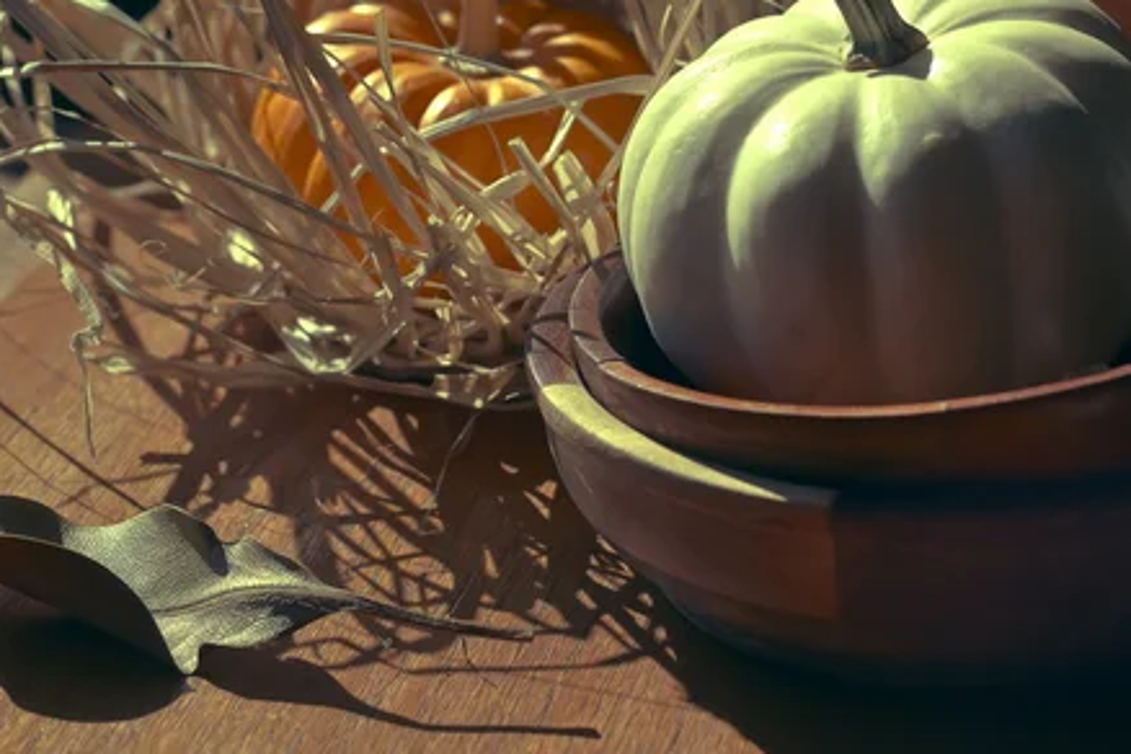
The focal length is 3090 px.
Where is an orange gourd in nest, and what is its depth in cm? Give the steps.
Pixel: (463, 89)
Endpoints: (251, 125), (644, 63)
Apparent size = sqrt((644 - 251)**2 + (125 - 63)**2) = 398 px
Real size ~ 8.2 cm
Depth = focal length * real size / apparent size = 3090 * 8.2 / 398 = 63.7 cm
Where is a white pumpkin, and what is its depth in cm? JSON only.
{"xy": [905, 192], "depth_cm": 45.1}
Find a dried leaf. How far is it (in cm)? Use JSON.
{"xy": [130, 571], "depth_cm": 49.9}
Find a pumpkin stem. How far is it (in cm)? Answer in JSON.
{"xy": [855, 1], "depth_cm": 47.3}
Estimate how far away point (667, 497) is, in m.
0.45
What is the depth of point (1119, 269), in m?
0.46
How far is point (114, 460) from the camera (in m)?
0.56
